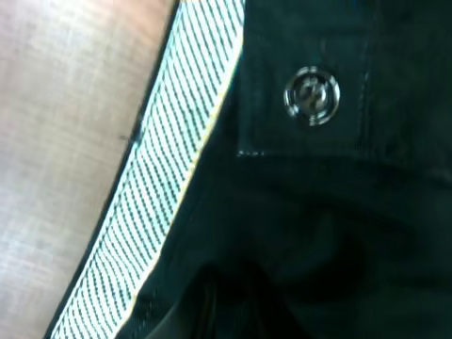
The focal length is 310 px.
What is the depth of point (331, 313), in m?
0.11
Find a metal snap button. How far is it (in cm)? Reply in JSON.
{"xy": [311, 96], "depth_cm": 9.0}
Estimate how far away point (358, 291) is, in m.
0.11
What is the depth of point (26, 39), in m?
0.08
